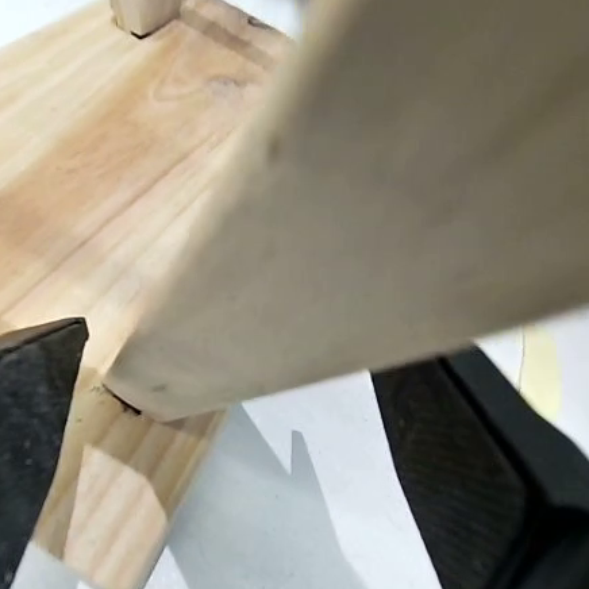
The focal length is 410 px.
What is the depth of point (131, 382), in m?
0.099
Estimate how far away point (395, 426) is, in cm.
7.8
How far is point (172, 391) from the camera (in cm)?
9.1
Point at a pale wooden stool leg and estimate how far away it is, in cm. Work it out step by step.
Position in the image: (143, 4)
Endpoints: (112, 8), (178, 8)
Size in the image = 178 - 112 = 66 px
True size ≈ 3.4 cm
Distance from the camera = focal length · true size / size in the image = 410 · 3.4 / 66 = 21.1 cm
